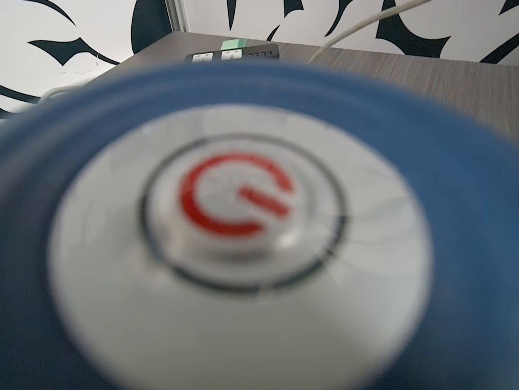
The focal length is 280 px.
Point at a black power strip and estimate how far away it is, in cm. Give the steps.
Pixel: (267, 51)
Opposite edges: (187, 55), (278, 51)
Size in the image = √((278 − 187)² + (55 − 51)²) = 91 px
True size ≈ 18.5 cm
Distance from the camera = focal length × true size / size in the image = 280 × 18.5 / 91 = 56.9 cm
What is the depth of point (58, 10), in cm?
49.4
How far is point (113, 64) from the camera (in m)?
0.605
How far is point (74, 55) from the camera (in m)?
0.537
